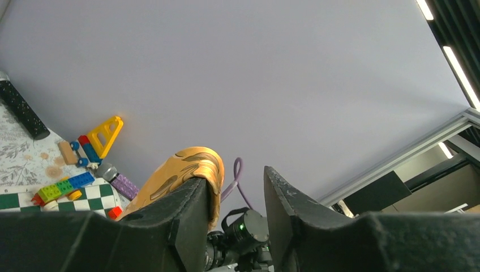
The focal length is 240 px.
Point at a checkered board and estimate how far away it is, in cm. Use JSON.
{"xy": [99, 199], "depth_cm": 70.8}
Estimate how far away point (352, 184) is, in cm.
77.7
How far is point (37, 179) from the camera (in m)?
0.62
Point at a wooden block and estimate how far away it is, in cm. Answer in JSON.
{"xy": [71, 158], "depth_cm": 71.3}
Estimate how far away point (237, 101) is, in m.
0.69
